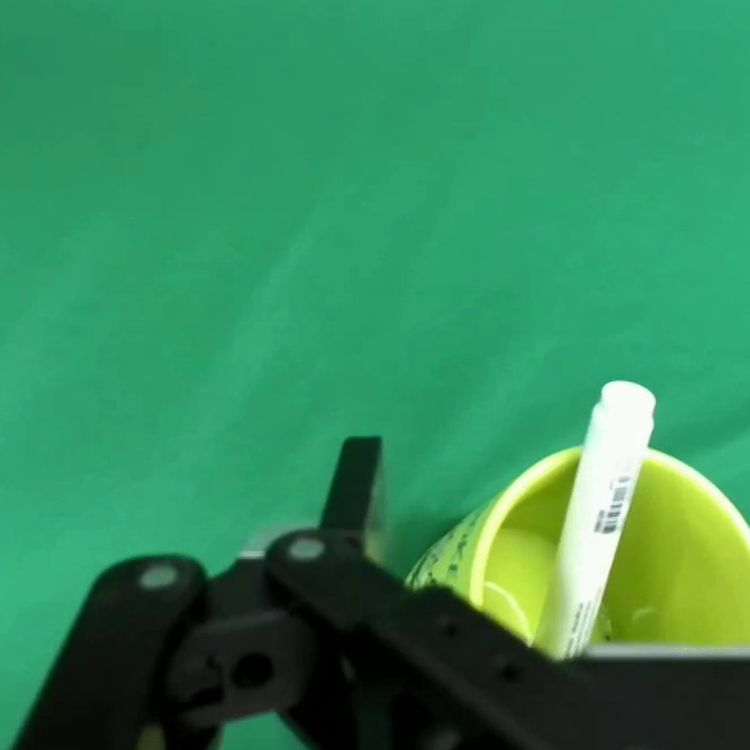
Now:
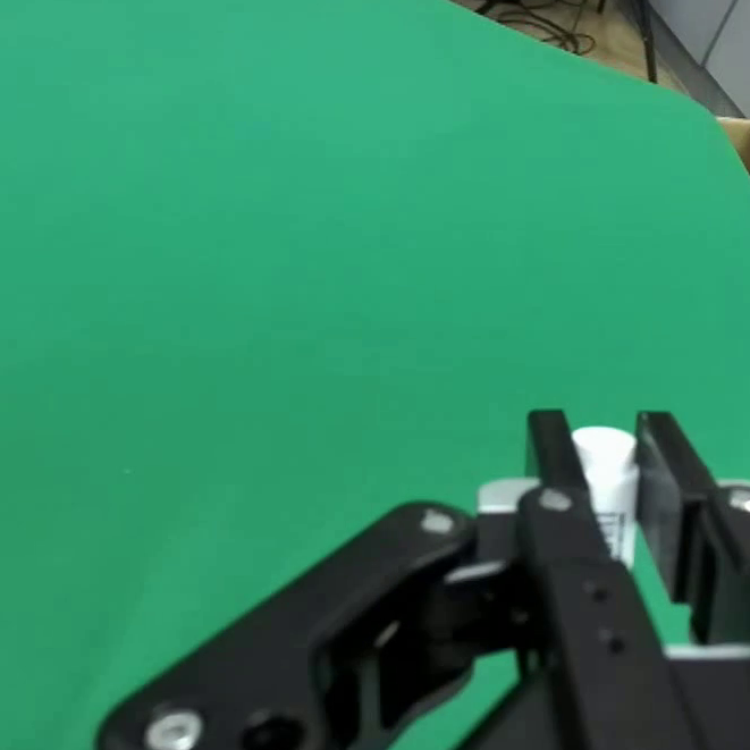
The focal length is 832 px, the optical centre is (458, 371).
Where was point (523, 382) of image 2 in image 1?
[726, 27]
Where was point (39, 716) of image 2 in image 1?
[269, 225]
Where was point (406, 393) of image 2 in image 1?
[608, 13]
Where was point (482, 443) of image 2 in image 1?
[679, 76]
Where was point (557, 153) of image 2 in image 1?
out of view
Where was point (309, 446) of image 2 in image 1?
[511, 44]
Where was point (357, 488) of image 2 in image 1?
[556, 93]
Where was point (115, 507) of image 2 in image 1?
[329, 63]
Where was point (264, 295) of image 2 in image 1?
out of view
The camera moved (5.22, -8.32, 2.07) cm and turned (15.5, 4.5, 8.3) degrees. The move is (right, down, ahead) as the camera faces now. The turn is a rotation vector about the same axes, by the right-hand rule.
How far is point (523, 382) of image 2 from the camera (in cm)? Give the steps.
Match in image 1: (726, 27)
Lens distortion: small
Corrected for the turn = (726, 27) rotated by (-15.5, -4.5, -8.3) degrees = (607, 246)
Disparity in y = 246 − 382 = -136 px
Pixels from centre = 246 − 371 = -125 px
Depth = (focal length × move down − pixels from centre × move ahead) / disparity = (832 × (-8.32) − (-125) × 2.07) / (-136) = (-6922.24 − (-258.75)) / (-136) = -6663.49 / (-136) = 49.0 cm
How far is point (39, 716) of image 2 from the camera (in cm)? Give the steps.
Match in image 1: (269, 225)
Lens distortion: small
Corrected for the turn = (269, 225) rotated by (-15.5, -4.5, -8.3) degrees = (197, 485)
Disparity in y = 485 − 716 = -231 px
Pixels from centre = 485 − 371 = 114 px
Depth = (focal length × move down − pixels from centre × move ahead) / disparity = (832 × (-8.32) − 114 × 2.07) / (-231) = (-6922.24 − 235.98) / (-231) = -7158.22 / (-231) = 31.0 cm
